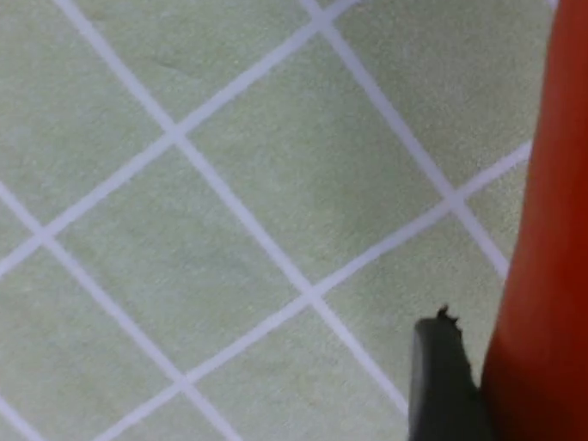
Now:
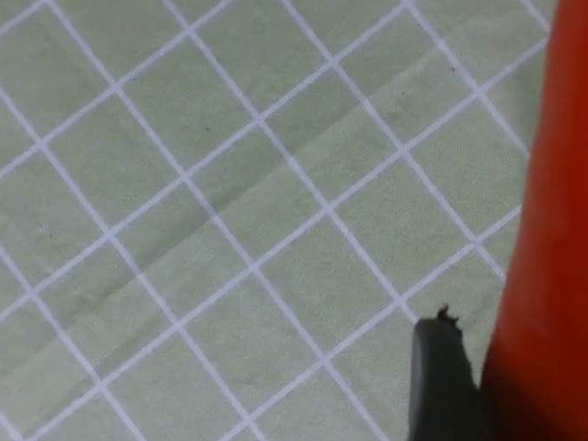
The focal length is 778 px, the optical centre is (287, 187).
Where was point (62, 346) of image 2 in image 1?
out of view
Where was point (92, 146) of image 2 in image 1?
out of view
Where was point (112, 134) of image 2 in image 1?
out of view
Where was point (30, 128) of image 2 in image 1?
out of view
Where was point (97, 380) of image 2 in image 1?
out of view
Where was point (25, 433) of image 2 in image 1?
out of view
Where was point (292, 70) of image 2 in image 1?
out of view
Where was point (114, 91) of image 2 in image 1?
out of view
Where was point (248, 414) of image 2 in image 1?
[176, 123]
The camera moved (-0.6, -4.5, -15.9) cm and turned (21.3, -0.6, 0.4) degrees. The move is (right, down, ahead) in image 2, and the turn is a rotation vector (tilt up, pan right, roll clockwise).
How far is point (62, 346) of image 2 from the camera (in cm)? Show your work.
Match in image 1: out of view, so can't triangulate
Depth ≈ 32.5 cm
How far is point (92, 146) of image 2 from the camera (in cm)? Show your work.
Match in image 1: out of view, so can't triangulate
Depth ≈ 33.1 cm
